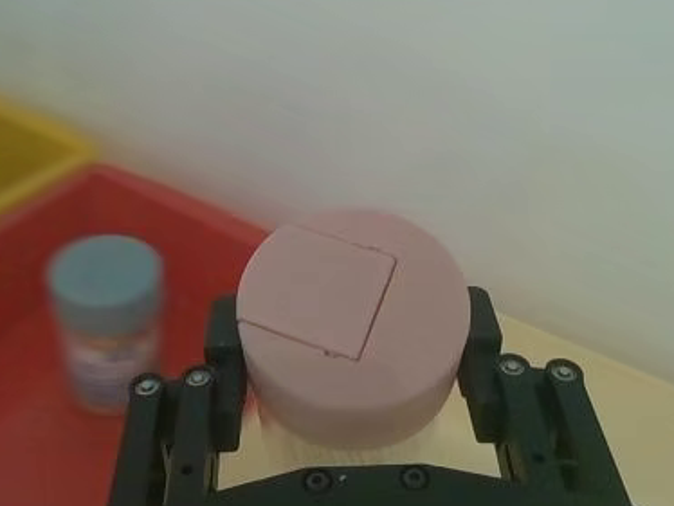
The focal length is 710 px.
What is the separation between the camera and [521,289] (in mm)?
363

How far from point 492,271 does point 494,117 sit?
0.276ft

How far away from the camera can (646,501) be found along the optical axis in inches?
13.28

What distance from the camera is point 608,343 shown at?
1.163 ft

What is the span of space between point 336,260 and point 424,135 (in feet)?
0.647

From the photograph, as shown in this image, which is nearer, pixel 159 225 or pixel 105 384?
pixel 105 384

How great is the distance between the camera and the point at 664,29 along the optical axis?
0.881 feet

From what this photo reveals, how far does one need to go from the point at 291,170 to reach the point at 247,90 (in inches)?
1.98

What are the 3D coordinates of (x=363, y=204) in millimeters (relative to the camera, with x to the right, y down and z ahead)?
(14, -27, 386)

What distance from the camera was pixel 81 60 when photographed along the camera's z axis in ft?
1.414

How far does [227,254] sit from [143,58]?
0.130 m

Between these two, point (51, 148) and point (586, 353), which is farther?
point (51, 148)

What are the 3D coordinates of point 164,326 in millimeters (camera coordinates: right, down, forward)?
(-97, 41, 401)

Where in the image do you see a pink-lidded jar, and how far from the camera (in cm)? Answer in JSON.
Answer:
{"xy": [348, 296], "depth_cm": 15.8}

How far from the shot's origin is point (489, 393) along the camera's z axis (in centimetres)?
15.3

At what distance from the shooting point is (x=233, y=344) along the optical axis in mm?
157

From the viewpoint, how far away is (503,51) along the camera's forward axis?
30.4 centimetres

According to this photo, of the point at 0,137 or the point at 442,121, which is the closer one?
the point at 442,121
